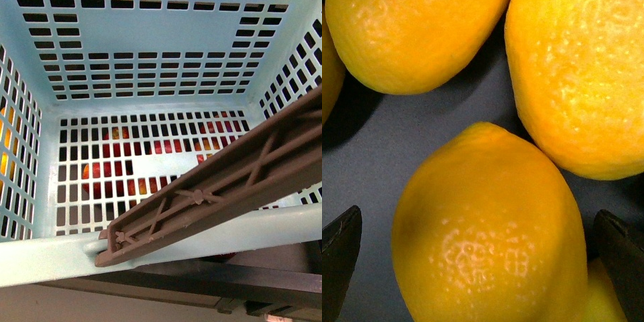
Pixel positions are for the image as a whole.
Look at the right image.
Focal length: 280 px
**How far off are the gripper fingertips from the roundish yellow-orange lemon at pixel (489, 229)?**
Roughly 3.0 centimeters.

